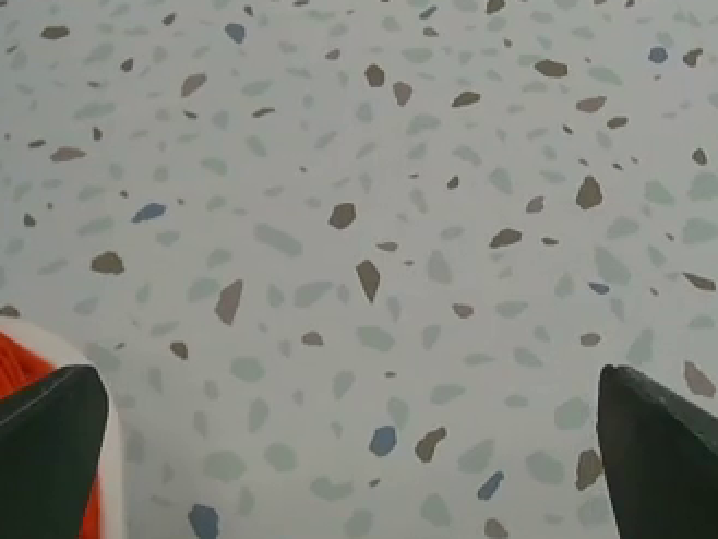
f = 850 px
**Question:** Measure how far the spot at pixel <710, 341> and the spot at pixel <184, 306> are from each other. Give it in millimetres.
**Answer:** About 269 millimetres

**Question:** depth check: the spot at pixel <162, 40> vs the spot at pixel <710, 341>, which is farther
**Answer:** The spot at pixel <162, 40>

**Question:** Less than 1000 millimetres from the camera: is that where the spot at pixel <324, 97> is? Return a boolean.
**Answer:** True

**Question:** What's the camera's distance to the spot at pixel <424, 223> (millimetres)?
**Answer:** About 471 millimetres

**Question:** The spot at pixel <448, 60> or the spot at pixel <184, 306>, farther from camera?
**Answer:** The spot at pixel <448, 60>

